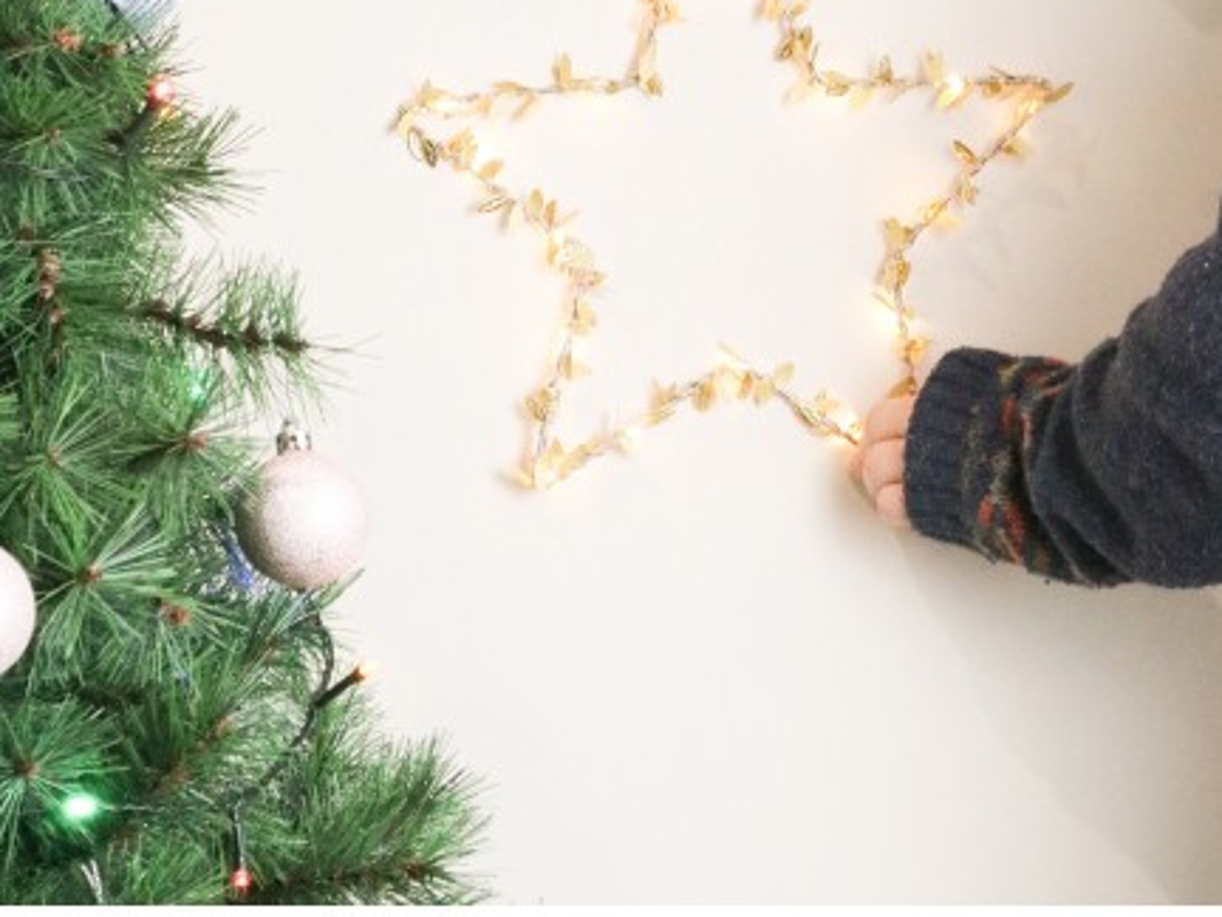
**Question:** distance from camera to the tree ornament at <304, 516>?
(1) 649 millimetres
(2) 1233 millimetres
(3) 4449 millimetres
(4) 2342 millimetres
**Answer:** (2)

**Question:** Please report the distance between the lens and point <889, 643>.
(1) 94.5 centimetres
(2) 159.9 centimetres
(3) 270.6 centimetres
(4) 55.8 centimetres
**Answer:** (2)

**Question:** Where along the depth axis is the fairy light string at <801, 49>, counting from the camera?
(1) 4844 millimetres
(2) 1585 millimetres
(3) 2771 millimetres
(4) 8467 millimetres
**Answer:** (2)

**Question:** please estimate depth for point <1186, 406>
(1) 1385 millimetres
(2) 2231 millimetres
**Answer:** (1)

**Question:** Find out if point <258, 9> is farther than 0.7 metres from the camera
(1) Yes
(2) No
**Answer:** (1)

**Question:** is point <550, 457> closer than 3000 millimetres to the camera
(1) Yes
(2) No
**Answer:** (1)

